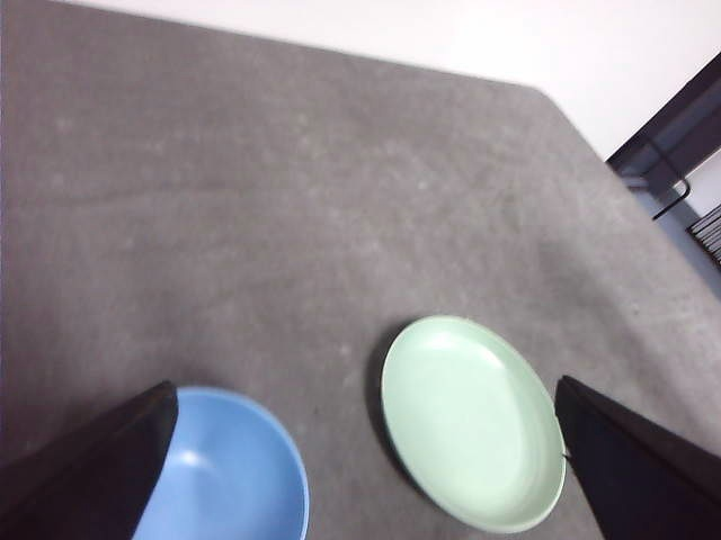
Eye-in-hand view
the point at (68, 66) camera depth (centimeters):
51
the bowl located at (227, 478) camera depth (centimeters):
35
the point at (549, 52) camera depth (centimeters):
102
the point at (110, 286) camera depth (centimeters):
40
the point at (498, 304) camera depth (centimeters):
61
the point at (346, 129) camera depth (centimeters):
67
